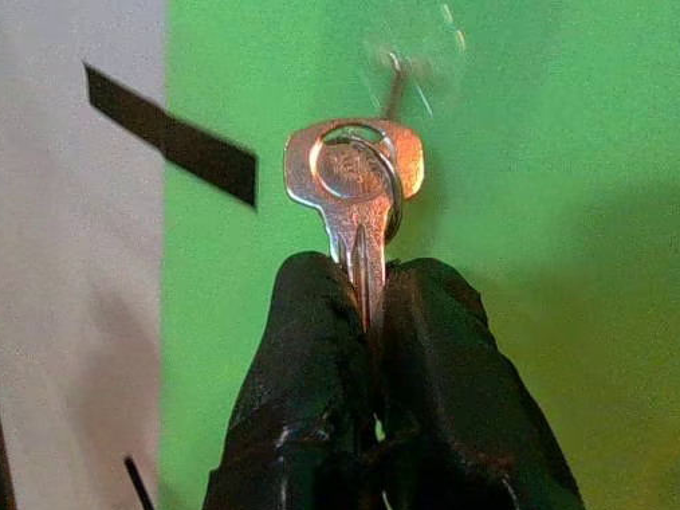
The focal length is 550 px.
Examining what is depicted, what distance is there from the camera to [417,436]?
2.62 inches

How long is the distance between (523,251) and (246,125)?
0.281 ft

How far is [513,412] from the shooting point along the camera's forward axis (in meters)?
0.065

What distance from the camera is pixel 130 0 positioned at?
0.176 meters

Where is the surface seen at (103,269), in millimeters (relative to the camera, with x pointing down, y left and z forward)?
(7, 111, 253)

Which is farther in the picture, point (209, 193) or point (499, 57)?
point (209, 193)

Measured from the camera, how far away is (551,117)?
0.094m

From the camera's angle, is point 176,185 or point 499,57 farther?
point 176,185

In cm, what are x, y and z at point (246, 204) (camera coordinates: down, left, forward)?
(-1.5, 2.8, 16.1)

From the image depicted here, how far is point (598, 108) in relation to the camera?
8.8 cm

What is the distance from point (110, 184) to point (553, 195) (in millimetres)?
185

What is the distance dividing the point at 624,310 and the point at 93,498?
38.5cm

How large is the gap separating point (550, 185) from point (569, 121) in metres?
0.012

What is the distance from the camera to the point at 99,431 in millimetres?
321

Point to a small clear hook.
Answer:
(405, 61)

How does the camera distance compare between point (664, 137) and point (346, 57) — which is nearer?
point (664, 137)

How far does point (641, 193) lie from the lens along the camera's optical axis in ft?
0.288

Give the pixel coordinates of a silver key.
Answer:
(353, 176)

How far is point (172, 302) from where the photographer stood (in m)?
0.212
